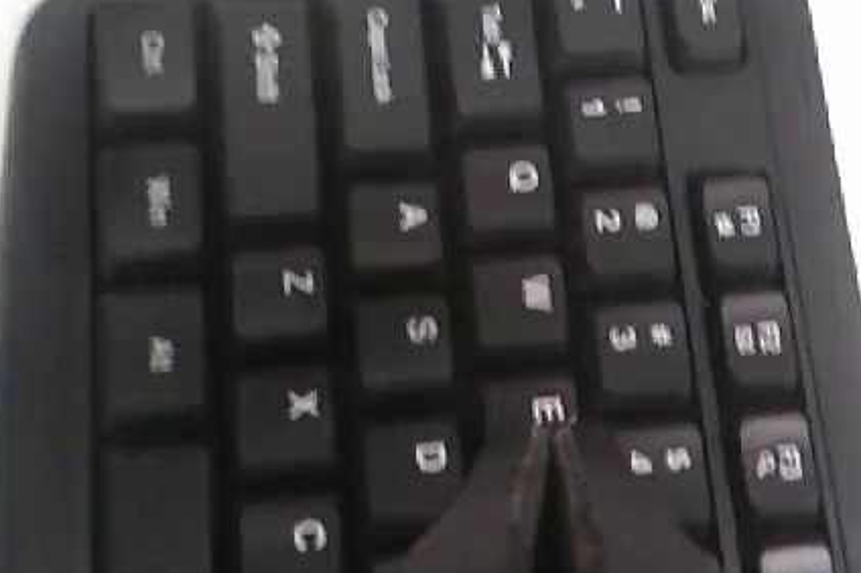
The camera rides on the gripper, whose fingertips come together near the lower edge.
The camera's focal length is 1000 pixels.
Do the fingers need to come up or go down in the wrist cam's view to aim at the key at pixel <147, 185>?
up

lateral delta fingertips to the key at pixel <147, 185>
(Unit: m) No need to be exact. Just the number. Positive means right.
-0.06

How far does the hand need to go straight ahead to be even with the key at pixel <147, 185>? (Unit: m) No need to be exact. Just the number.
0.05

